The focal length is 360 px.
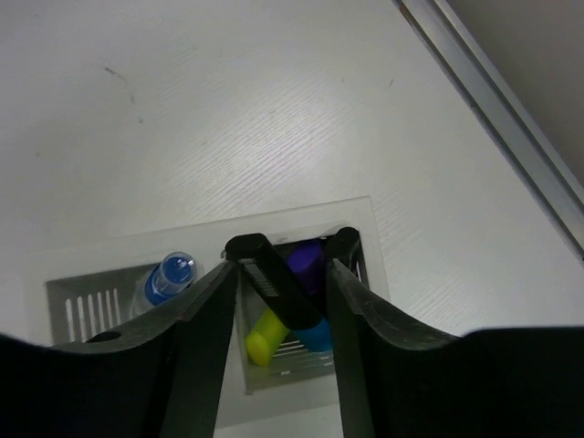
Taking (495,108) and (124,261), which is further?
(495,108)

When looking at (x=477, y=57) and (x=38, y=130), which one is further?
(x=477, y=57)

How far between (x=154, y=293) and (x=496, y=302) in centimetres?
30.1

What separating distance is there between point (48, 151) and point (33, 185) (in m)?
0.032

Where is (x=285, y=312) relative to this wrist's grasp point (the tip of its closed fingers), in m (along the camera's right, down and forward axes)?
(0.001, 0.029, 0.044)

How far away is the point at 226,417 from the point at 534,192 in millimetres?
339

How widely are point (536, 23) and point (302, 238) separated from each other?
31.6 centimetres

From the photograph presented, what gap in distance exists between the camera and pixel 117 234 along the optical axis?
30.8 centimetres

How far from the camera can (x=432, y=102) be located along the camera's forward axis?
1.120ft

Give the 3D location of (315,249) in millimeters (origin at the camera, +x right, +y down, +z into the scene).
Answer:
(12, 15, 196)

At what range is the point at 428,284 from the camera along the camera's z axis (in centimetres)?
32.7

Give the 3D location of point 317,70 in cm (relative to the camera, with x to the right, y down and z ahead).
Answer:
(2.2, -14.0, 33.4)

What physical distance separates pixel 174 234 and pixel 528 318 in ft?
1.076

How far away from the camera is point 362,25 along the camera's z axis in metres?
0.342

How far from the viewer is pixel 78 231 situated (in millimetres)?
306

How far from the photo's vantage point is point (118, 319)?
0.213 m

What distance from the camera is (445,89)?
344mm

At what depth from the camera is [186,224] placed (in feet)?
1.026

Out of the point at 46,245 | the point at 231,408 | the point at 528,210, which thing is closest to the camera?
the point at 231,408

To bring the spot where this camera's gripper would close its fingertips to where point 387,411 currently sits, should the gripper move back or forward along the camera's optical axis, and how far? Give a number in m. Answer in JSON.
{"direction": "back", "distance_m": 0.089}

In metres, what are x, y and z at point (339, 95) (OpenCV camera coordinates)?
(0.043, -0.117, 0.334)

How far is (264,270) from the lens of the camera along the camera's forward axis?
6.92 inches

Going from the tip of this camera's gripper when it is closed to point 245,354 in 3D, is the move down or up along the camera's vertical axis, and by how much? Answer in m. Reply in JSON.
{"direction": "down", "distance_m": 0.054}

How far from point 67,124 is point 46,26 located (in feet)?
0.303

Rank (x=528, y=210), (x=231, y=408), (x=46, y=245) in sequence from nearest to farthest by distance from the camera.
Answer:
(x=231, y=408)
(x=46, y=245)
(x=528, y=210)

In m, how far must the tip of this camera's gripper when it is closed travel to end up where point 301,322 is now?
0.060
